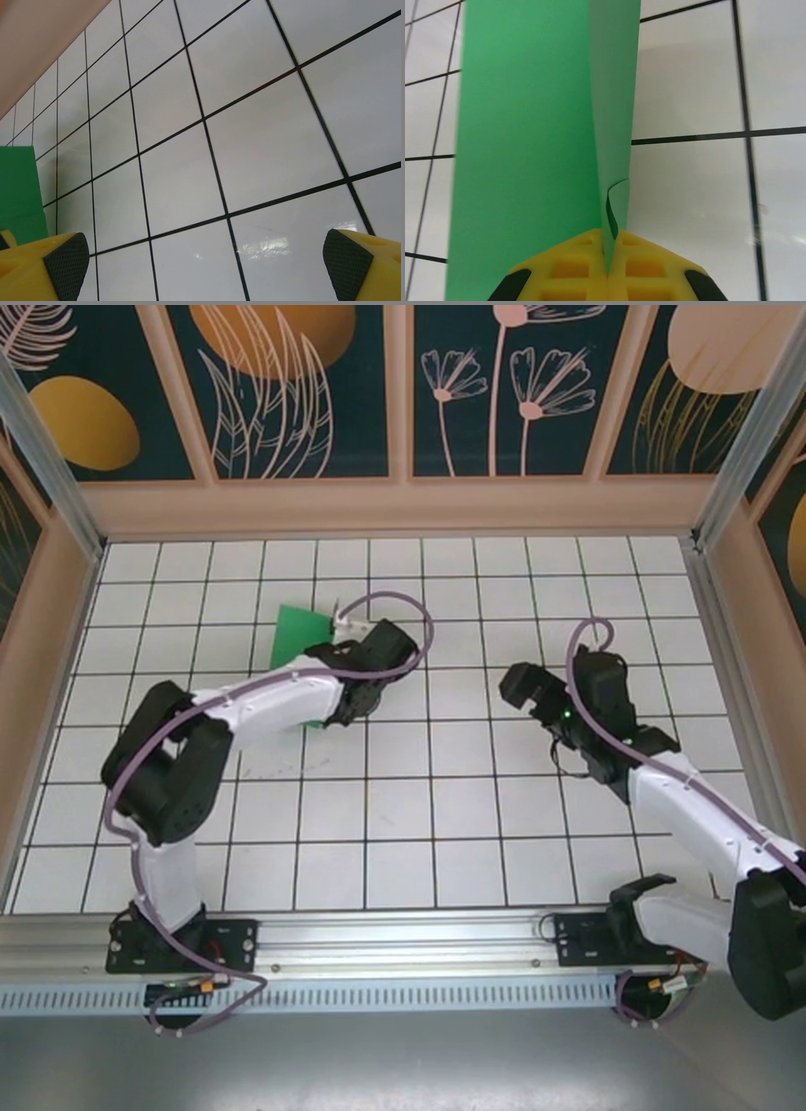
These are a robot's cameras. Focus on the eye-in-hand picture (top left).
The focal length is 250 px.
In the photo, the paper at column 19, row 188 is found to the left of the gripper.
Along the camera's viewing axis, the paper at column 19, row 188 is 31 centimeters out.
